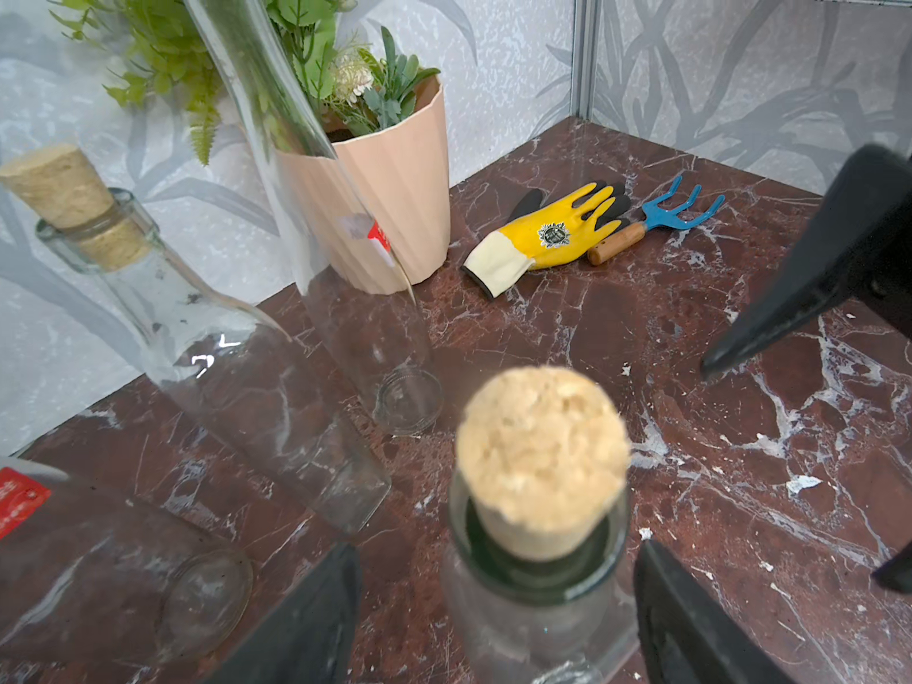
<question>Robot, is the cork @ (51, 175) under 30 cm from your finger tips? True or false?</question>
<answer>True.</answer>
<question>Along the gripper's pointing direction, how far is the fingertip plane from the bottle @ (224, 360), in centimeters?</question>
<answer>9.1</answer>
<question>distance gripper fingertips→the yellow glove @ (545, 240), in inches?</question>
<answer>17.2</answer>
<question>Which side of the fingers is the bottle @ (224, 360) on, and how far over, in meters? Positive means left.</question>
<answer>0.124</answer>
